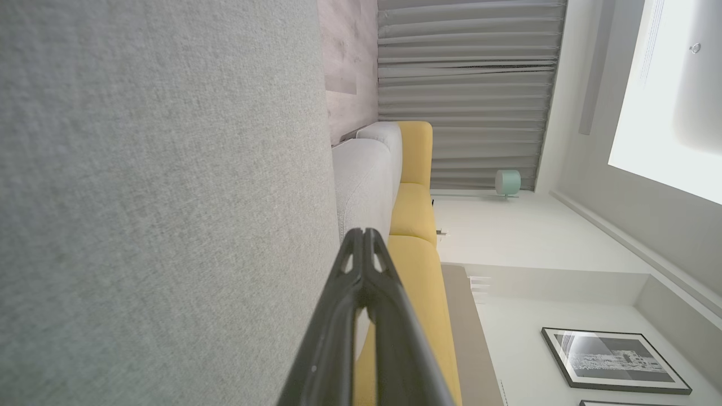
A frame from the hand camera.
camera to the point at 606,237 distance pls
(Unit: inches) 92.0 inches
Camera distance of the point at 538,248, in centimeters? 219.7 centimeters
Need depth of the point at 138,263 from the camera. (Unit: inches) 4.4 inches
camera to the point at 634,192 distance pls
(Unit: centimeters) 224.5 centimeters
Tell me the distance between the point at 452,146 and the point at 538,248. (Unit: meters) 1.791 meters
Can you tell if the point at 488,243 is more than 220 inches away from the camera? Nope
